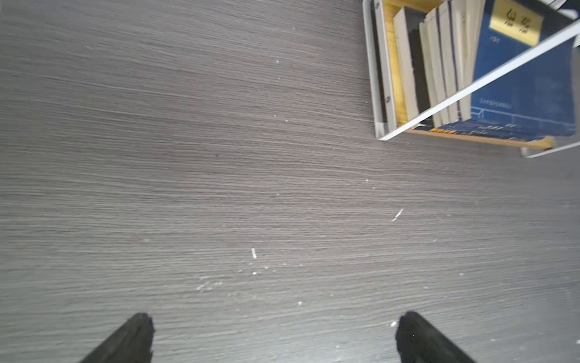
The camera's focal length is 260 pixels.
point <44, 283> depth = 19 cm
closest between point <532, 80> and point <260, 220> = point <260, 220>
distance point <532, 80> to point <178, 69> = 41 cm
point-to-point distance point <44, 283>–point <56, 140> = 11 cm
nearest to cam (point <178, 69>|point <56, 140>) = point <56, 140>
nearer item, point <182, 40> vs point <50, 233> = point <50, 233>
